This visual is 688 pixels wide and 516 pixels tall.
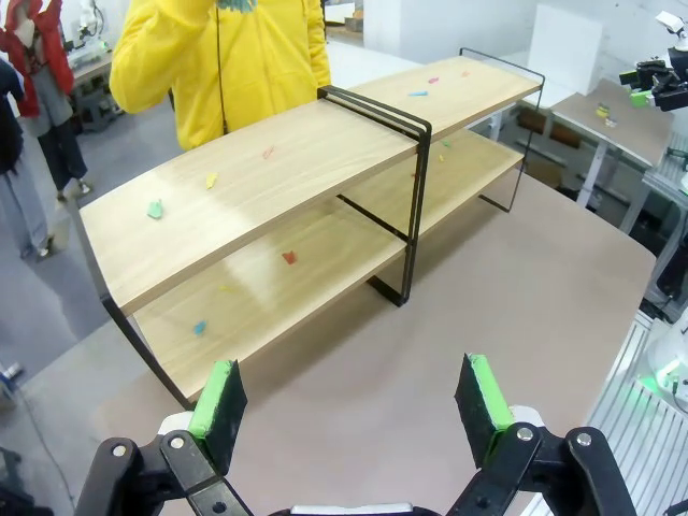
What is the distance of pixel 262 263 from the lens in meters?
0.58

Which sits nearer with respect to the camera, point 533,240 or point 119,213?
point 119,213

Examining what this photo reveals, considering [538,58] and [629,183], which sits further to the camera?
[629,183]

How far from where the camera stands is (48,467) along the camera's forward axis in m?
1.07

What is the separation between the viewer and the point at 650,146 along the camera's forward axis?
1439mm

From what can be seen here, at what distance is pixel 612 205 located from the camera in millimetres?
2331

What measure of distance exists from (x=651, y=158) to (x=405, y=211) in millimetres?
1536

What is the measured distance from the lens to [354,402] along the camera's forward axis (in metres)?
0.59

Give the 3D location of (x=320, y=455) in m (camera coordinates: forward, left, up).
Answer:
(0.534, 0.035, -0.285)

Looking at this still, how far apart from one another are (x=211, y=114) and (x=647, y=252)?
110.9 cm

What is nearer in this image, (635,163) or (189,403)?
(189,403)

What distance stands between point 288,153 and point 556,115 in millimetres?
1687

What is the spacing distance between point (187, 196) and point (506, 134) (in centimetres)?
310.2

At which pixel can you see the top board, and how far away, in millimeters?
[302,161], 445 millimeters

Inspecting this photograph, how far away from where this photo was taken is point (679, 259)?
4.953ft

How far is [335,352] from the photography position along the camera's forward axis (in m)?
0.66

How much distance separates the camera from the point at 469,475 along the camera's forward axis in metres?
0.50

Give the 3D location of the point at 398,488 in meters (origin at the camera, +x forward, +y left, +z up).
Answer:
(0.497, -0.078, -0.324)
